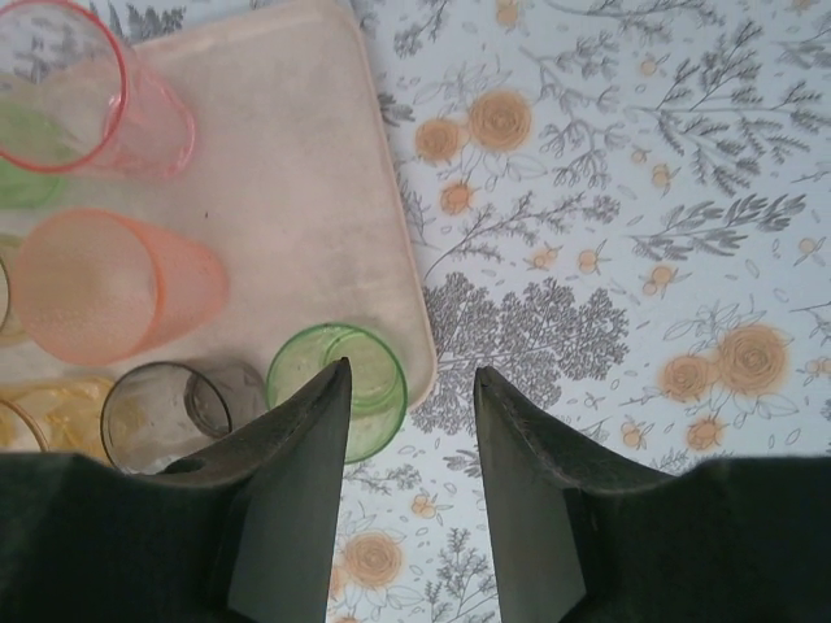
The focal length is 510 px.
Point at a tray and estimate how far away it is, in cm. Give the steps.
Position in the image: (287, 188)
Edges: (192, 30), (267, 365)
Apparent size = sqrt((267 - 192)^2 + (365 - 30)^2) = 343 px
Real size ≈ 22.4 cm
Depth = focal length * real size / apparent size = 510 * 22.4 / 343 = 33.3 cm
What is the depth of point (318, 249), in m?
0.333
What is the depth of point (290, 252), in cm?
33.5
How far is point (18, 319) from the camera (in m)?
0.274
